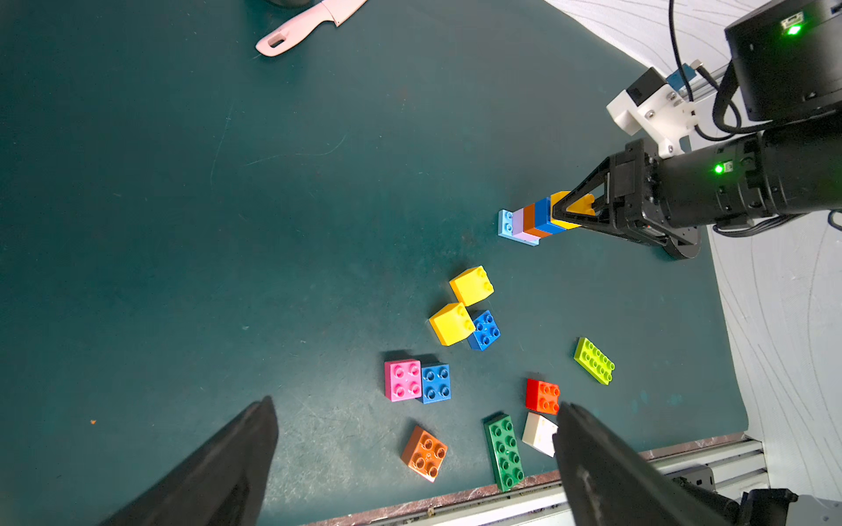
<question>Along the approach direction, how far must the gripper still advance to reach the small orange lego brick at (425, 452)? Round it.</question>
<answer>around 11 centimetres</answer>
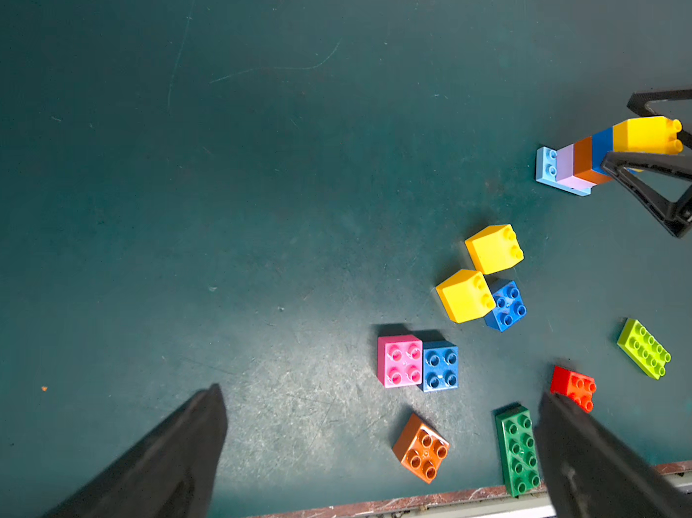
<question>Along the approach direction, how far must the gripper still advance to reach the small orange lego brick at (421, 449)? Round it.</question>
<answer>around 9 centimetres</answer>
